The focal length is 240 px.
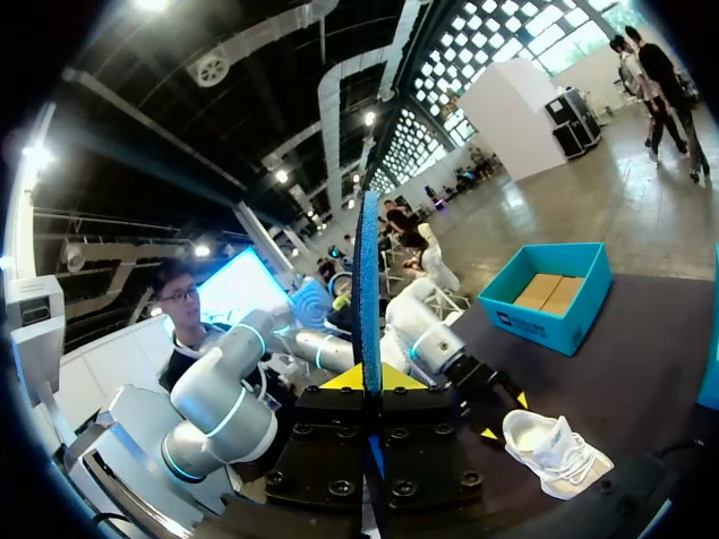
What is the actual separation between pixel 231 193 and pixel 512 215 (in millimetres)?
6255

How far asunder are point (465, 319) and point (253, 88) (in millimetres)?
4968

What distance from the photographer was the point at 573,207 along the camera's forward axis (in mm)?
2176

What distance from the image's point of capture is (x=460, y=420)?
502mm

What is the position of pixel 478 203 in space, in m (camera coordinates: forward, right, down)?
(5.488, 3.065, -1.753)

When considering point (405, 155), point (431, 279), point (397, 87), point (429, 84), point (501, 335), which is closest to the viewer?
point (501, 335)

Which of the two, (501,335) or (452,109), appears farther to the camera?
(452,109)

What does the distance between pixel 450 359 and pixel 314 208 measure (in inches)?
288.66

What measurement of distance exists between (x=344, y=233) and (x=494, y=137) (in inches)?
190.73

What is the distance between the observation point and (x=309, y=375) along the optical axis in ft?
12.467

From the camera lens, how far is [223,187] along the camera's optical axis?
4.901 metres

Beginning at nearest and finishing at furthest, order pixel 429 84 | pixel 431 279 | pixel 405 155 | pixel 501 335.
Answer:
pixel 501 335 → pixel 431 279 → pixel 429 84 → pixel 405 155

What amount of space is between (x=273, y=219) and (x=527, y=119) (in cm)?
739.6

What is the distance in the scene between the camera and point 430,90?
17.200ft

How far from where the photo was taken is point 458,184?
6.672 meters

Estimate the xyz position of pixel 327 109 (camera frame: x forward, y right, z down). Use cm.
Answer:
(475.0, -81.9, -383.5)

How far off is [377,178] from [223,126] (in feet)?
16.119

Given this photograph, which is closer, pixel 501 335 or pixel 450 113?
pixel 501 335

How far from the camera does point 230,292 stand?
5.496 feet

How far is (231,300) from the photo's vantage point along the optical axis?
166.8 centimetres

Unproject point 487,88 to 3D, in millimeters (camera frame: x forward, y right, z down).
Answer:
(3674, 2811, -4182)

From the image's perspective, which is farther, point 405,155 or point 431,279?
point 405,155

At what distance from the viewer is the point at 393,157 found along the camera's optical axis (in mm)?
7073
